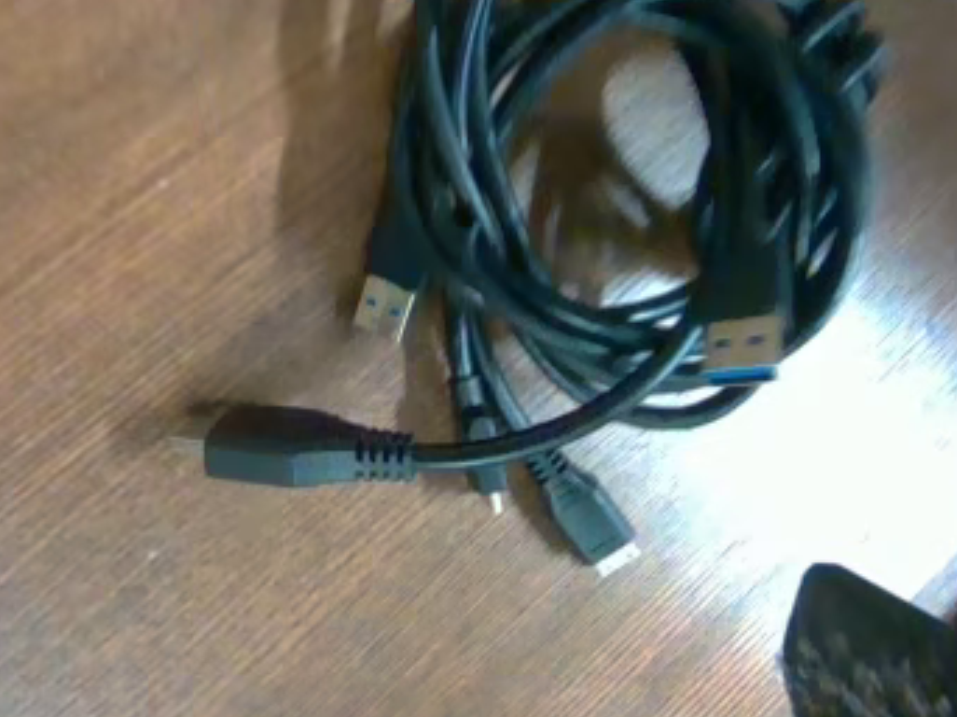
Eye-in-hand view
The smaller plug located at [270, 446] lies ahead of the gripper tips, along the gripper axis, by 8.3 cm.
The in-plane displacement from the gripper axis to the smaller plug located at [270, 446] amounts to 2.1 cm left and 4.1 cm down.
